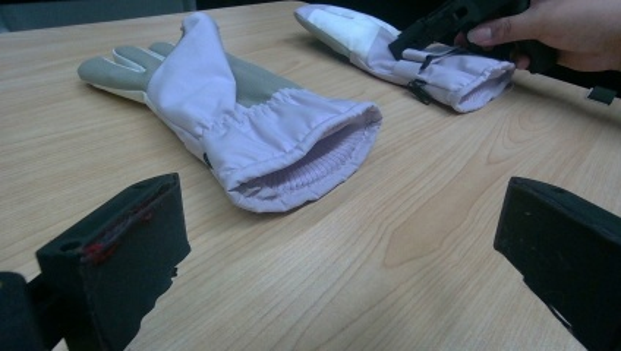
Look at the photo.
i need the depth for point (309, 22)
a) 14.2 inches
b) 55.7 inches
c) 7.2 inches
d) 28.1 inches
a
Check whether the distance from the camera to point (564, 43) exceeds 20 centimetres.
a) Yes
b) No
a
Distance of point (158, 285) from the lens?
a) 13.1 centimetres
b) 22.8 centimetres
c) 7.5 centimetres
c
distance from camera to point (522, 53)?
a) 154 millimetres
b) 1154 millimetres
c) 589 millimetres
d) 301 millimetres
d
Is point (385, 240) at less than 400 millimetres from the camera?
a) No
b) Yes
b
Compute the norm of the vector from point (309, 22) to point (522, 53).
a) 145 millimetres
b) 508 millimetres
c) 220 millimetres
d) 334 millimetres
c
